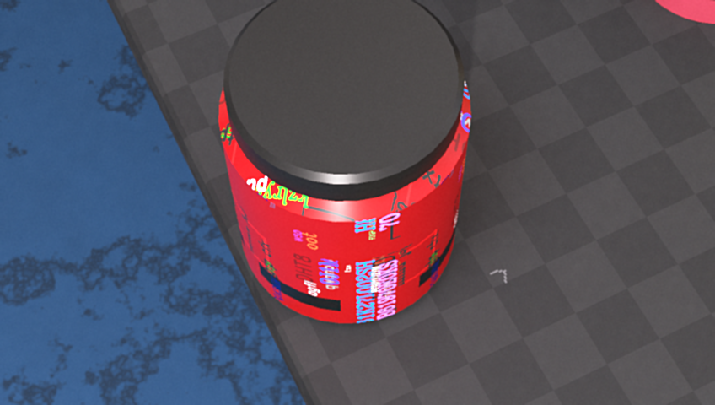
How far away does the jar @ x=346, y=152 sit from the point where this was shot? -> around 14.8 inches
How far away does the spot at x=197, y=391 sit from the point where this was shot? -> around 48.0 inches
How far away does the spot at x=48, y=157 sit from the point where this was shot? -> around 52.7 inches
How far away does the spot at x=294, y=299 sit from the point where this was shot? -> around 17.8 inches
How far away does the spot at x=40, y=352 sit from the point where this was shot? -> around 48.7 inches
How far away does the spot at x=255, y=85 sit from the point where this was shot? -> around 15.3 inches
